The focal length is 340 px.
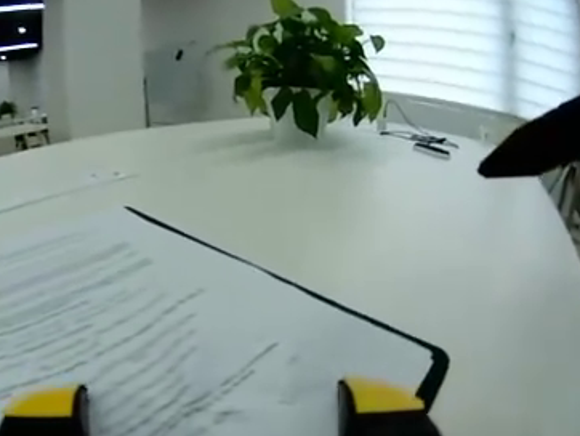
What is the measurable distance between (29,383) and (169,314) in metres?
0.077

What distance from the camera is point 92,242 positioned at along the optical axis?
0.716 ft

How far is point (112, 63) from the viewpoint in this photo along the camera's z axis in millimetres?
2321

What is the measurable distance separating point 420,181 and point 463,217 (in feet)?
0.495

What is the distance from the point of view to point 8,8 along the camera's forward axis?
2.810 meters

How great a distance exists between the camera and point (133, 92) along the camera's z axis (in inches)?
101.64

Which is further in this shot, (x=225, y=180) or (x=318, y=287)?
(x=225, y=180)

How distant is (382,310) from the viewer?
0.191 meters

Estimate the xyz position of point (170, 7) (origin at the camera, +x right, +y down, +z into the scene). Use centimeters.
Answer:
(-119.4, -240.6, 308.5)

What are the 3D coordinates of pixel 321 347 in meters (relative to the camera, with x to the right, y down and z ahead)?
(0.016, 0.057, 0.144)

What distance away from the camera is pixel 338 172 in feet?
1.702

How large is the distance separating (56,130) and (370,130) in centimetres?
250.9

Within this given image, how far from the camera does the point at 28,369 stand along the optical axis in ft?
0.331

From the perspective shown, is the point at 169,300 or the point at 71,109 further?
the point at 71,109

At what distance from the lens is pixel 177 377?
118mm

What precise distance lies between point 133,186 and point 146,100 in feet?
11.389

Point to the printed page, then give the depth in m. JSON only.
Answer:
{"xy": [116, 314], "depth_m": 0.148}

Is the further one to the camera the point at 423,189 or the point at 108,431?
the point at 423,189
